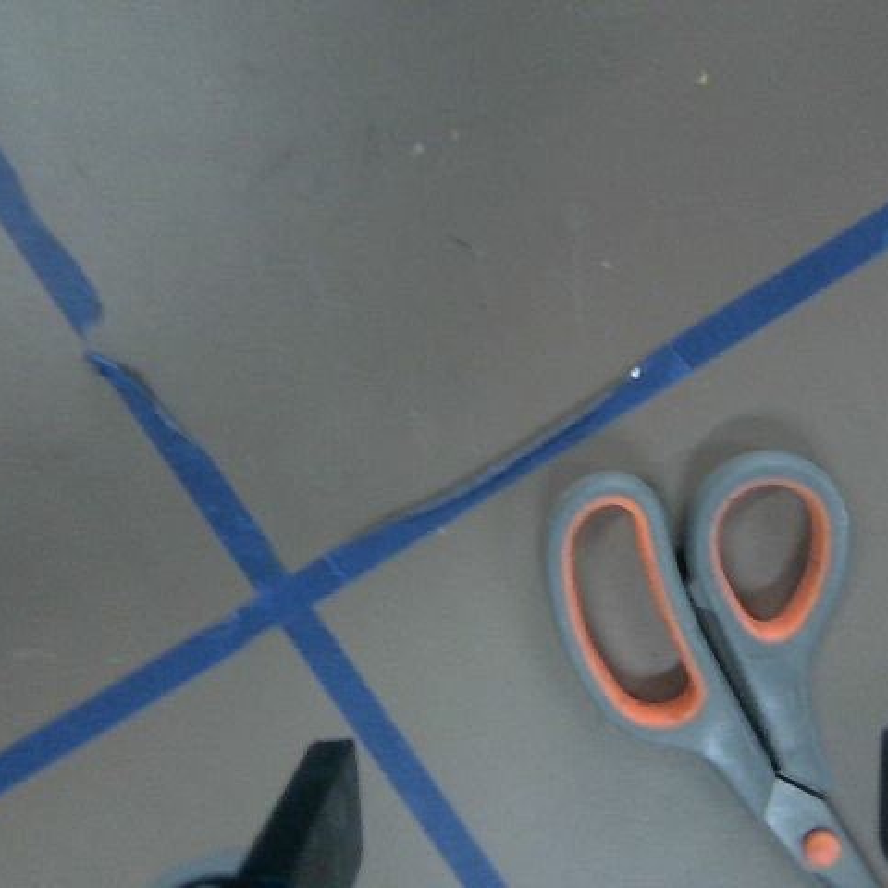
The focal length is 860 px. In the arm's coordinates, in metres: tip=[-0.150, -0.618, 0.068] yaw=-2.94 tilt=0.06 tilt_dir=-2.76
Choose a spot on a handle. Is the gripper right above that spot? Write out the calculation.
Handle: at (764, 655)
Going straight down, the gripper lands at: (584, 646)
Error right in the image: about 0.045 m
Error up in the image: about -0.002 m
Image right, in the arm's axes = (cos(yaw), sin(yaw)) = (cos(-2.94), sin(-2.94)) = (-0.980, -0.200)
Image up, in the arm's axes = (-sin(yaw), cos(yaw)) = (0.200, -0.980)
Move = error right * image right + error up * image up = 0.045 * (-0.980, -0.200) + (-0.002) * (0.200, -0.980) = (-0.044, -0.007) m
Goal = tip + move = (-0.150, -0.618) + (-0.044, -0.007) = (-0.194, -0.625) m
Distance to move = sqrt((-0.044)^2 + (-0.007)^2) = 0.045 m
Lined up (within 0.02 m)? 0.045 >= 0.02, so no
